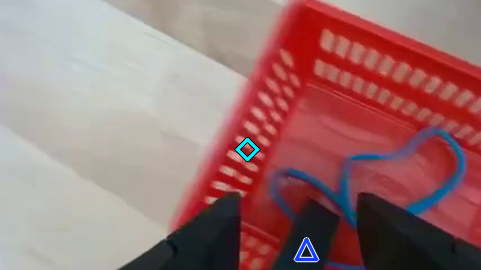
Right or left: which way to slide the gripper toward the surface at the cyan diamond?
left

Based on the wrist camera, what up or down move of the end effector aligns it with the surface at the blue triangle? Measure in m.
down by 0.039

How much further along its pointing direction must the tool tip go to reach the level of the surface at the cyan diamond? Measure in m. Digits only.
0.057

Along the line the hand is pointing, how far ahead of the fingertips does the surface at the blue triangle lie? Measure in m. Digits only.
0.034

